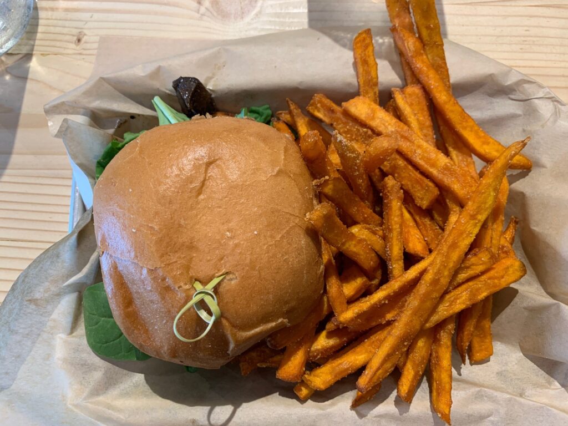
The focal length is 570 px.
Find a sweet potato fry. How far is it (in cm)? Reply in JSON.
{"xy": [441, 268], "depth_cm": 25.3}
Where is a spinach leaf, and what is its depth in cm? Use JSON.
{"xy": [105, 328], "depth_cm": 29.0}
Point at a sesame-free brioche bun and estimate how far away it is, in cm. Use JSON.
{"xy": [207, 236], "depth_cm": 24.2}
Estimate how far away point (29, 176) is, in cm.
36.8
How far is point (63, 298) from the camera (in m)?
0.302
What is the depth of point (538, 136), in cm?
30.7
